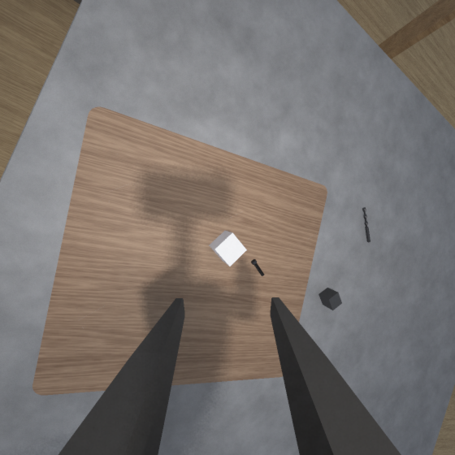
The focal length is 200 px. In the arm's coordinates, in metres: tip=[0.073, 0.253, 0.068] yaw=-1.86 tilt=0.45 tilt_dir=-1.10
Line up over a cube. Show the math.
Cube: at (227, 248)
Spot straight below the gripper: (191, 256)
Gap right in the image ~ 0.047 m
Gap up in the image ~ 0.015 m
Image right, in the arm's axes = (cos(yaw), sin(yaw)) = (cos(-1.86), sin(-1.86)) = (-0.285, -0.958)
Image up, in the arm's axes = (-sin(yaw), cos(yaw)) = (0.958, -0.285)
Move = gap right * image right + gap up * image up = 0.047 * (-0.285, -0.958) + 0.015 * (0.958, -0.285) = (0.001, -0.049) m
Goal = tip + move = (0.073, 0.253) + (0.001, -0.049) = (0.074, 0.204) m
Length of the move = sqrt(0.001**2 + (-0.049)**2) = 0.049 m
Lined up to begin with (within 0.02 m)? 0.049 >= 0.02, so no
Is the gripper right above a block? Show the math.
Block: at (330, 298)
Spot straight below the gripper: (191, 256)
Gap right in the image ~ 0.251 m
Gap up in the image ~ -0.095 m
Image right, in the arm's axes = (cos(yaw), sin(yaw)) = (cos(-1.86), sin(-1.86)) = (-0.285, -0.958)
Image up, in the arm's axes = (-sin(yaw), cos(yaw)) = (0.958, -0.285)
Move = gap right * image right + gap up * image up = 0.251 * (-0.285, -0.958) + (-0.095) * (0.958, -0.285) = (-0.163, -0.213) m
Goal = tip + move = (0.073, 0.253) + (-0.163, -0.213) = (-0.090, 0.040) m
Length of the move = sqrt((-0.163)**2 + (-0.213)**2) = 0.268 m
Lined up (within 0.02 m)? 0.268 >= 0.02, so no
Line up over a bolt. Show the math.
Bolt: at (257, 266)
Spot straight below the gripper: (191, 256)
Gap right in the image ~ 0.108 m
Gap up in the image ~ -0.025 m
Image right, in the arm's axes = (cos(yaw), sin(yaw)) = (cos(-1.86), sin(-1.86)) = (-0.285, -0.958)
Image up, in the arm's axes = (-sin(yaw), cos(yaw)) = (0.958, -0.285)
Move = gap right * image right + gap up * image up = 0.108 * (-0.285, -0.958) + (-0.025) * (0.958, -0.285) = (-0.055, -0.096) m
Goal = tip + move = (0.073, 0.253) + (-0.055, -0.096) = (0.018, 0.157) m
Length of the move = sqrt((-0.055)**2 + (-0.096)**2) = 0.111 m
Lined up to begin with (within 0.02 m)? 0.111 >= 0.02, so no
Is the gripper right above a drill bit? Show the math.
Drill bit: at (366, 224)
Spot straight below the gripper: (191, 256)
Gap right in the image ~ 0.363 m
Gap up in the image ~ 0.037 m
Image right, in the arm's axes = (cos(yaw), sin(yaw)) = (cos(-1.86), sin(-1.86)) = (-0.285, -0.958)
Image up, in the arm's axes = (-sin(yaw), cos(yaw)) = (0.958, -0.285)
Move = gap right * image right + gap up * image up = 0.363 * (-0.285, -0.958) + 0.037 * (0.958, -0.285) = (-0.068, -0.358) m
Goal = tip + move = (0.073, 0.253) + (-0.068, -0.358) = (0.005, -0.105) m
Length of the move = sqrt((-0.068)**2 + (-0.358)**2) = 0.364 m
Lined up (within 0.02 m)? 0.364 >= 0.02, so no
